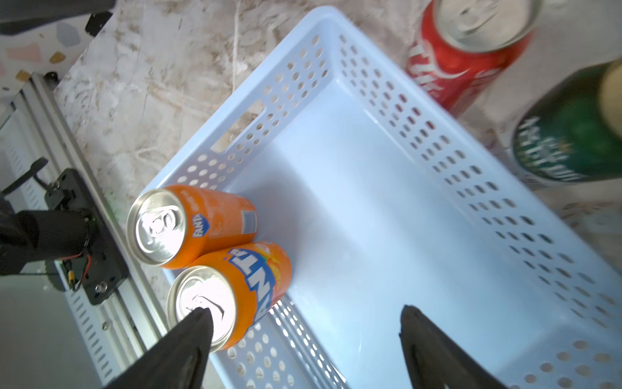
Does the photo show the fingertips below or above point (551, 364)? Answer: above
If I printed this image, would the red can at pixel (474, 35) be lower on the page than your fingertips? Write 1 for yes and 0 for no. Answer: 0
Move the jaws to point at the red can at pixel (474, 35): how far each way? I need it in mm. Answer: 96 mm right, then 108 mm up
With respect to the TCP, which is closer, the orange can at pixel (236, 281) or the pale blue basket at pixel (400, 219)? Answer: the orange can
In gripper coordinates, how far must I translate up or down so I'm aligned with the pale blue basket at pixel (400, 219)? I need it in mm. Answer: 37 mm down
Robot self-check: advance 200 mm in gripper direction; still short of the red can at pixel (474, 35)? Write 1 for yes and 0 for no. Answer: 0
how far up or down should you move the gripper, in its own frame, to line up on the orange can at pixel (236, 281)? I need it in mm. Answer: 29 mm down
